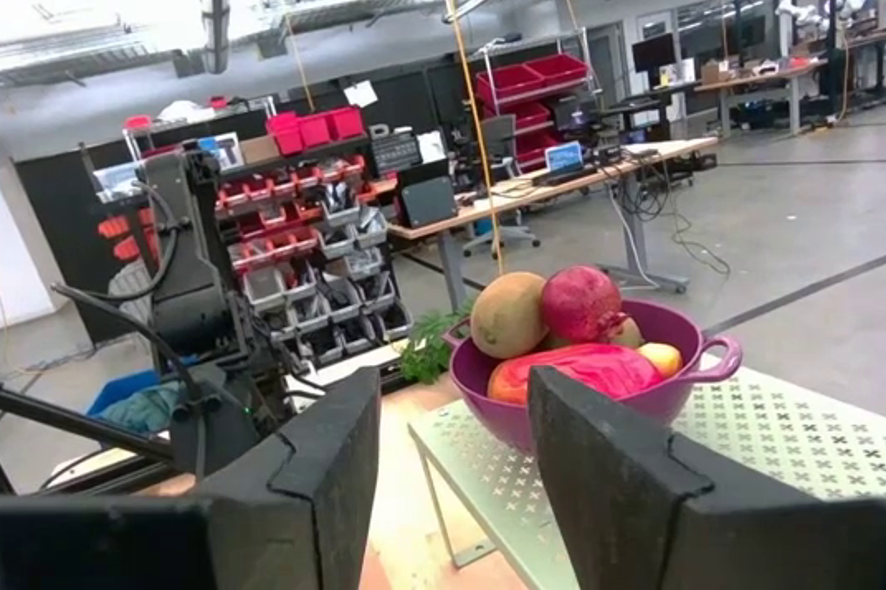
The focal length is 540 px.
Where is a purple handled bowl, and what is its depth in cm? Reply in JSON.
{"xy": [668, 328], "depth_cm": 34.1}
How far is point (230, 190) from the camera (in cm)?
232.0
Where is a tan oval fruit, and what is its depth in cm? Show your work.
Position in the image: (509, 331)
Edges: (471, 315), (541, 315)
Span in pixels = 541 - 471 = 70 px
Actual span ≈ 4.6 cm
Depth = focal length · actual span / span in pixels = 540 · 4.6 / 70 = 35.5 cm
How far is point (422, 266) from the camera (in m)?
4.338
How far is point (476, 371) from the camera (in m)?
0.365
